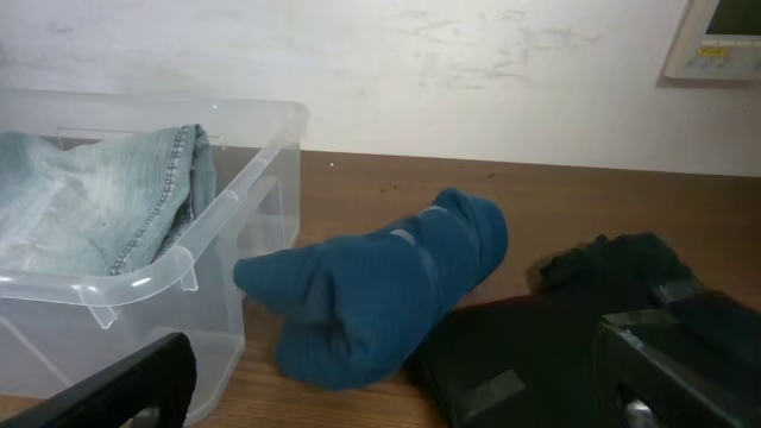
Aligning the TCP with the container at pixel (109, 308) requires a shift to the left.
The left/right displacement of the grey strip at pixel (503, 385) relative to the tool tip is 7 centimetres right.
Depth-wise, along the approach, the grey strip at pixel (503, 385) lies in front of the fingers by 8 centimetres.
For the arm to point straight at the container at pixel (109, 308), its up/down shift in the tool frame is 4 centimetres down.
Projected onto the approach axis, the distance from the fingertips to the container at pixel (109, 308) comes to 7 centimetres.
